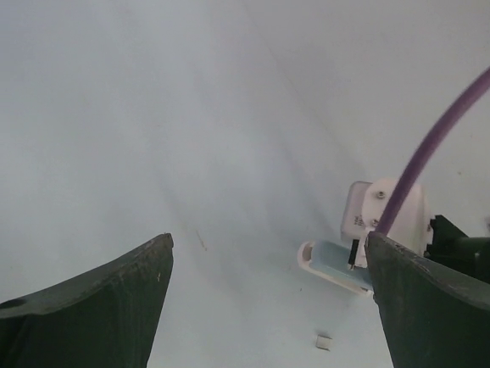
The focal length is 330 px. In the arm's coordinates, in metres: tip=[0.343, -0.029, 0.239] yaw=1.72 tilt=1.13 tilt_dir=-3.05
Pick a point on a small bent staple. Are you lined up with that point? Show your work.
Small bent staple: at (323, 342)
Spot straight below the gripper: (247, 265)
Error right in the image ≈ 0.084 m
Error up in the image ≈ -0.083 m
Image right, in the arm's axes = (cos(yaw), sin(yaw)) = (cos(1.72), sin(1.72)) = (-0.149, 0.989)
Image up, in the arm's axes = (-sin(yaw), cos(yaw)) = (-0.989, -0.149)
Move = error right * image right + error up * image up = 0.084 * (-0.149, 0.989) + (-0.083) * (-0.989, -0.149) = (0.070, 0.095) m
Target = tip + move = (0.343, -0.029) + (0.070, 0.095) = (0.413, 0.066) m
Length of the move = sqrt(0.070^2 + 0.095^2) = 0.118 m
Lined up (within 0.02 m)? 0.118 >= 0.02, so no
